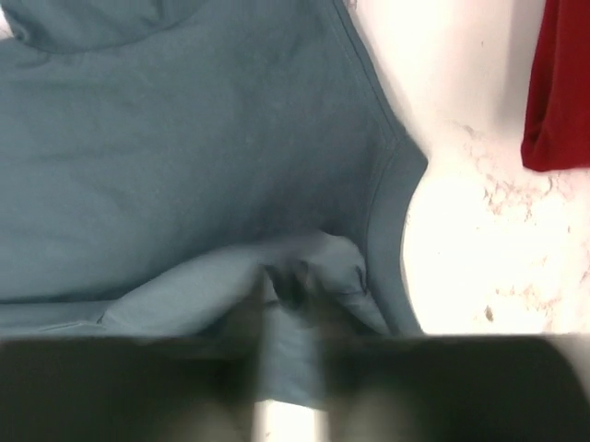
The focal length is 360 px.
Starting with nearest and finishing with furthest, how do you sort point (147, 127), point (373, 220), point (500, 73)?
point (500, 73), point (373, 220), point (147, 127)

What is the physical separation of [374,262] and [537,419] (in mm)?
234

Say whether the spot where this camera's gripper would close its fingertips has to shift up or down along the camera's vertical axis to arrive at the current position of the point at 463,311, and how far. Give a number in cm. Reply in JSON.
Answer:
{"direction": "down", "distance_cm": 4.4}

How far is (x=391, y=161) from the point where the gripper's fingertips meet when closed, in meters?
0.13

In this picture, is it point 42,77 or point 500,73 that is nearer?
point 500,73

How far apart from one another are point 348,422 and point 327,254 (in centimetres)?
19.3

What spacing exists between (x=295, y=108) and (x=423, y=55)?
8.6cm

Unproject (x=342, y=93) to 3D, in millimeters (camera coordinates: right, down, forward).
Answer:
(32, -84, 234)

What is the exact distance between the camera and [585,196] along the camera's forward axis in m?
0.22

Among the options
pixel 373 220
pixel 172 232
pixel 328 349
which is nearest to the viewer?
pixel 328 349

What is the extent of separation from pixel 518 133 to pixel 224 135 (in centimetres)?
19.2

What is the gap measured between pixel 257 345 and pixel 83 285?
0.941 feet

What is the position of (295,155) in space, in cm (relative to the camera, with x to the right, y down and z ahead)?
(0.2, -4.7, 25.3)

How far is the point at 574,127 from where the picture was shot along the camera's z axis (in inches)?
6.53

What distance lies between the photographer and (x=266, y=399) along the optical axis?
0.32 m

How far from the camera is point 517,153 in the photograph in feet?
0.72

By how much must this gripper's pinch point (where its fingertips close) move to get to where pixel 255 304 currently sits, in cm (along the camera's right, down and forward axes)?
(-0.9, 0.4, -4.1)

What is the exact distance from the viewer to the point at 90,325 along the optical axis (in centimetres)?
33.0

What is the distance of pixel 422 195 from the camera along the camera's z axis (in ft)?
0.79

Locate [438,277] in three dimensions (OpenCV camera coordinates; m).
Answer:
(0.103, 0.040, 0.255)

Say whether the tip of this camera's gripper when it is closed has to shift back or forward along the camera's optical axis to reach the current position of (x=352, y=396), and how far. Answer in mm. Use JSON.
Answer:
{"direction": "back", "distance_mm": 92}

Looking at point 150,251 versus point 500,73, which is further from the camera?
point 150,251

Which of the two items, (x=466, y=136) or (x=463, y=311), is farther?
(x=463, y=311)

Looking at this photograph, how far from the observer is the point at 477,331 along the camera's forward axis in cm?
25.9

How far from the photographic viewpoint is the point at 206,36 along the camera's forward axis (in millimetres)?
244

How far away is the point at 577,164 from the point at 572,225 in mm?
72

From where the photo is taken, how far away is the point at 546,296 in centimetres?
24.1
